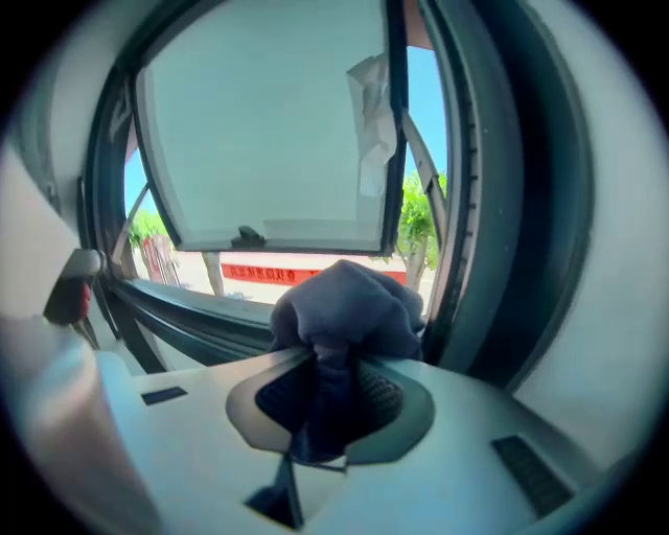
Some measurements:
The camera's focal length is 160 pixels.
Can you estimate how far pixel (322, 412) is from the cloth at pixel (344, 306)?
Around 3.2 inches.

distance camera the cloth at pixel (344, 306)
Around 3.5 inches.

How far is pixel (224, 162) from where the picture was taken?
Around 12.1 inches.

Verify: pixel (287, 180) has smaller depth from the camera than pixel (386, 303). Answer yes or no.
No.

